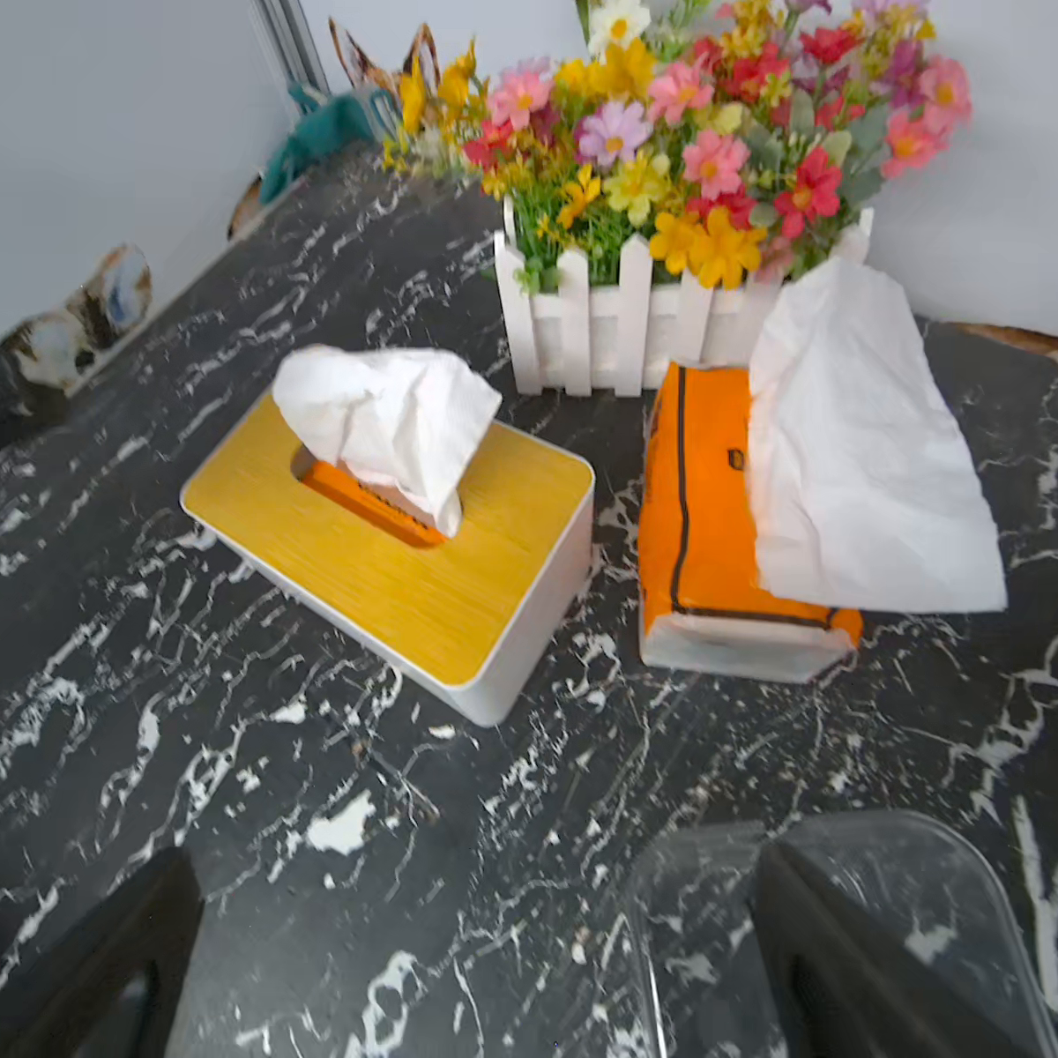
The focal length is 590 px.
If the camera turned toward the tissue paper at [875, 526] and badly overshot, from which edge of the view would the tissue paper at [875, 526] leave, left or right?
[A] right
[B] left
B

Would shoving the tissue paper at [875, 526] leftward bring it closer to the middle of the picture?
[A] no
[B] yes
B

